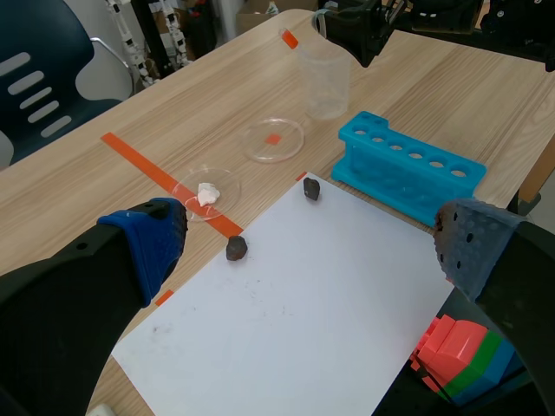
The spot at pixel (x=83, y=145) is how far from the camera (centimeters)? About 54.0 cm from the camera.
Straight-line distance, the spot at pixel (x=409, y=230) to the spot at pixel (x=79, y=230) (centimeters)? Around 39.7 cm, point to point.
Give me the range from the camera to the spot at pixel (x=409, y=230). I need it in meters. Somewhere near 0.370 m.
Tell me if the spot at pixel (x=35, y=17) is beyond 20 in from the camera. yes
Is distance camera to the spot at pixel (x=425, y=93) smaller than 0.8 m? yes
